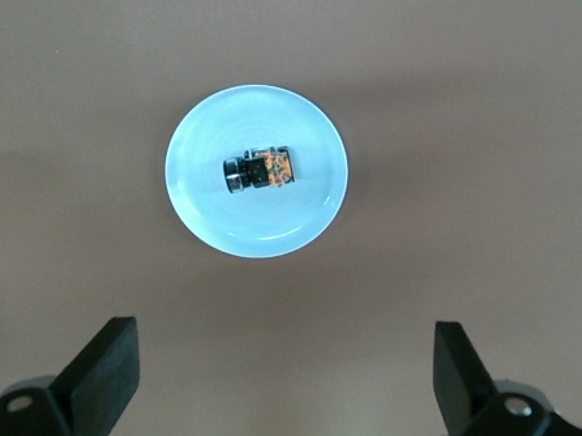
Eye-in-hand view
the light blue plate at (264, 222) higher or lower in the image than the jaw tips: higher
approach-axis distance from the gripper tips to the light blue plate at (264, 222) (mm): 374
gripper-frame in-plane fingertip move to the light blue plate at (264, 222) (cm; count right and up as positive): (-5.0, -6.2)
